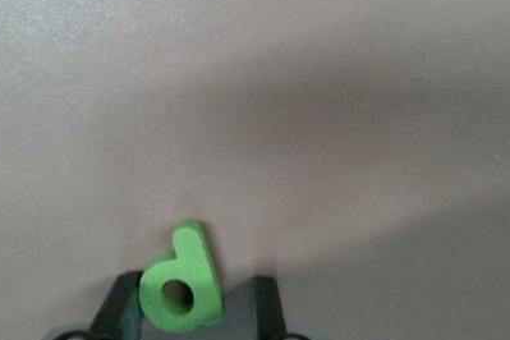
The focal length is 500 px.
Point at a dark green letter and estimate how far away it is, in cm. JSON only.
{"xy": [180, 279], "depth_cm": 14.6}
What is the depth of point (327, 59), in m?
0.143
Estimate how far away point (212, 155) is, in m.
0.150
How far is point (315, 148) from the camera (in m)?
0.148
